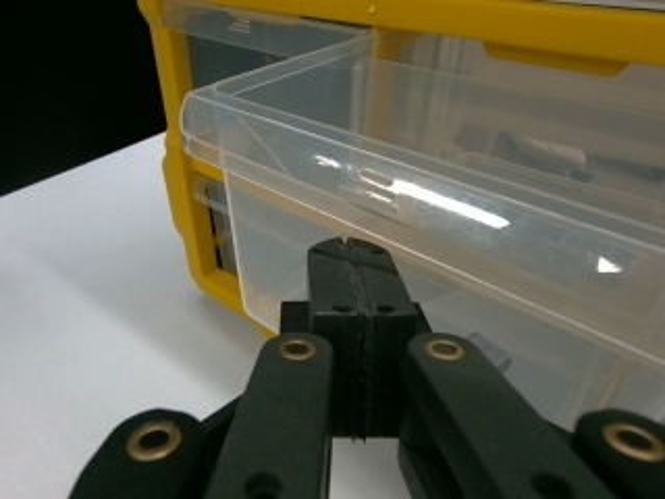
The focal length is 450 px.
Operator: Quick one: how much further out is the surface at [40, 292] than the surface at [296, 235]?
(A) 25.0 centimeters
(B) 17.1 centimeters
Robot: (B) 17.1 centimeters
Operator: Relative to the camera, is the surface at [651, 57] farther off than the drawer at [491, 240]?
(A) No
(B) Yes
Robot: (B) Yes
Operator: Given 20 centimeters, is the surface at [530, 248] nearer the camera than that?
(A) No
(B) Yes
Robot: (B) Yes
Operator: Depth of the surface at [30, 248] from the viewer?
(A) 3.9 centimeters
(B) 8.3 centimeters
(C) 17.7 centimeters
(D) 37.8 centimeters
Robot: (D) 37.8 centimeters
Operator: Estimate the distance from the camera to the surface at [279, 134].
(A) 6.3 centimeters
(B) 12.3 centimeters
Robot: (B) 12.3 centimeters
